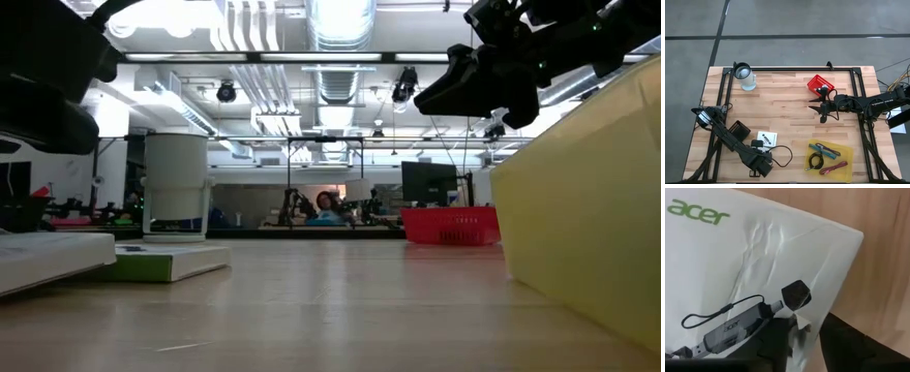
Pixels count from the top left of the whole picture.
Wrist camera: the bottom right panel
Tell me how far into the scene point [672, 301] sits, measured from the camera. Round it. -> Around 4 in.
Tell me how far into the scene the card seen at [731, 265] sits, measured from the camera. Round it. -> Around 4 in.
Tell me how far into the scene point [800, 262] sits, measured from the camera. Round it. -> Around 4 in.
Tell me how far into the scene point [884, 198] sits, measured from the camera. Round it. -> Around 4 in.
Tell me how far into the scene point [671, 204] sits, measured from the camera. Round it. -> Around 3 in.
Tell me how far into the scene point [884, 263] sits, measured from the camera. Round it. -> Around 4 in.
